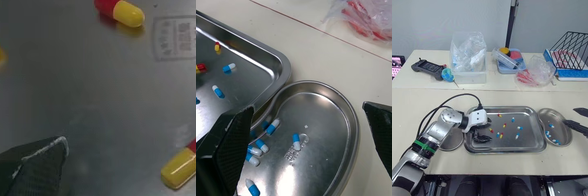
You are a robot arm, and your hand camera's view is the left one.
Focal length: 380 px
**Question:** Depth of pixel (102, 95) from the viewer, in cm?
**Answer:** ~11.9 centimeters

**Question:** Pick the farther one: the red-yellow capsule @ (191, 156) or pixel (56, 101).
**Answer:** Pixel (56, 101)

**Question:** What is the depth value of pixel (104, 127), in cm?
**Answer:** ~11.3 centimeters

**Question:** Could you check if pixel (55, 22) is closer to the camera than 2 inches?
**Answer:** No

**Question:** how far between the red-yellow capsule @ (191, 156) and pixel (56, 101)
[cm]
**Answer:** ~4.6 centimeters

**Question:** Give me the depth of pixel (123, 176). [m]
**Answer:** ~0.104 meters

